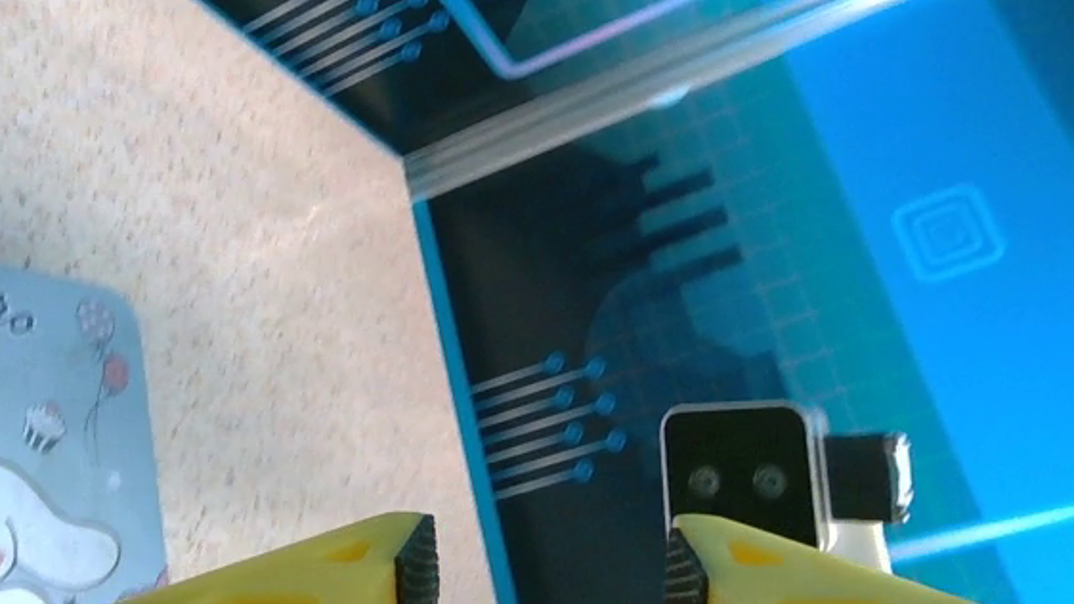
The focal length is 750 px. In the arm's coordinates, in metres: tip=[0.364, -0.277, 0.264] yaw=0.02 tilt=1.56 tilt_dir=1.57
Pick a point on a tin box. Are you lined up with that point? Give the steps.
Tin box: at (14, 453)
Spot straight below the gripper: left of the image
Gap right in the image ≈ 0.003 m
Gap up in the image ≈ 0.098 m
Image right, in the arm's axes = (cos(yaw), sin(yaw)) = (cos(0.02), sin(0.02)) = (1.000, 0.020)
Image up, in the arm's axes = (-sin(yaw), cos(yaw)) = (-0.020, 1.000)
Move = gap right × image right + gap up × image up = 0.003 × (1.000, 0.020) + 0.098 × (-0.020, 1.000) = (0.001, 0.098) m
Target = tip + move = (0.364, -0.277) + (0.001, 0.098) = (0.365, -0.179) m
Length of the move = √(0.001² + 0.098²) = 0.098 m
Lined up (within 0.02 m)? 0.098 ≥ 0.02, so no
